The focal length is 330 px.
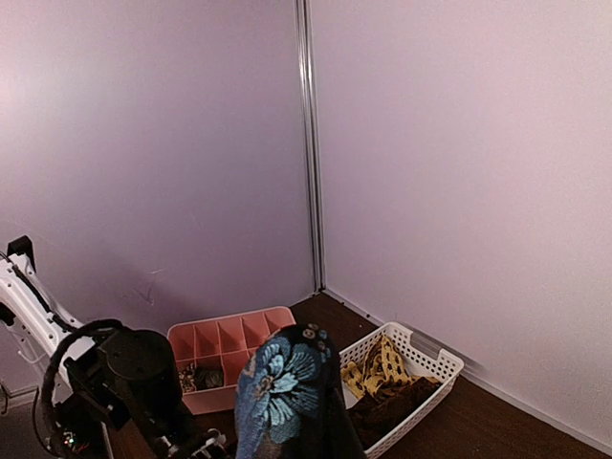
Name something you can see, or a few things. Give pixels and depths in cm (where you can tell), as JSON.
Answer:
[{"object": "dark brown tie", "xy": [397, 406]}, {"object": "white perforated basket", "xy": [434, 368], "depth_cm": 61.5}, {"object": "tan tie", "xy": [380, 365]}]

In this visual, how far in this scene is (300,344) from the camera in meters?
0.07

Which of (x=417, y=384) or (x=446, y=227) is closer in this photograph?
(x=417, y=384)

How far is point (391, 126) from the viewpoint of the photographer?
2.197ft

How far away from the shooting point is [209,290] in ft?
2.72

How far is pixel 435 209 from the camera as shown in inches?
24.92

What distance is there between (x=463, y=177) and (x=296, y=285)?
2.035ft

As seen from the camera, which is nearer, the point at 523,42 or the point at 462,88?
the point at 523,42

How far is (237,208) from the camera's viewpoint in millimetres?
822

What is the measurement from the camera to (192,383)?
0.57 m

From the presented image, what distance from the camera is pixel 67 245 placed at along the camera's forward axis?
0.58 m

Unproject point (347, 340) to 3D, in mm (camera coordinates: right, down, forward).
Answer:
(94, 288, 788)

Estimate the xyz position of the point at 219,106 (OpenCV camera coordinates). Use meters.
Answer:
(-0.217, -0.287, 0.716)

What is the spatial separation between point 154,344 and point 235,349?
566mm

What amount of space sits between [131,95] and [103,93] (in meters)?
0.06

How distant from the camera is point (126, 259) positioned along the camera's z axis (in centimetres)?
67.4

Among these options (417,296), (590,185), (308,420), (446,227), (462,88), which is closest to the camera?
(308,420)

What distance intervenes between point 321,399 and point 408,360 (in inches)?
27.33
